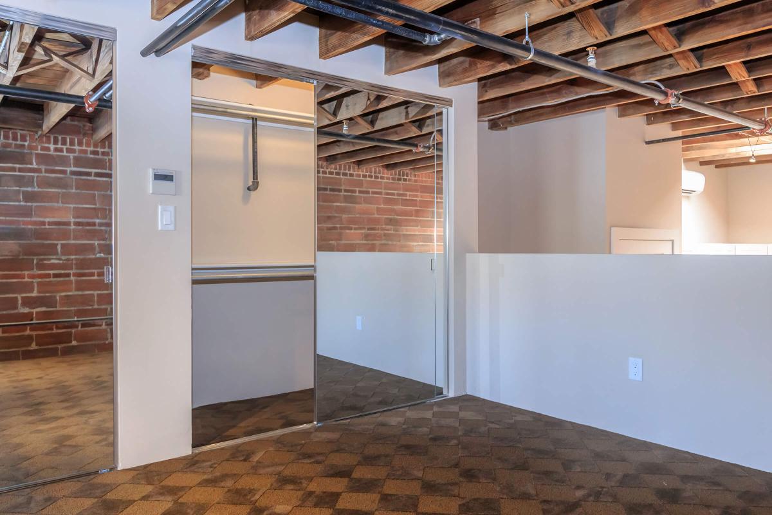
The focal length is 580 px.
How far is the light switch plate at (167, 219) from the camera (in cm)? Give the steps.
Endpoints: (166, 205), (166, 230)
Physical size ~ 13.4 cm
Size in the image = 230 - 205 = 25 px
Distance = focal length * physical size / size in the image = 580 * 13.4 / 25 = 310.9 cm
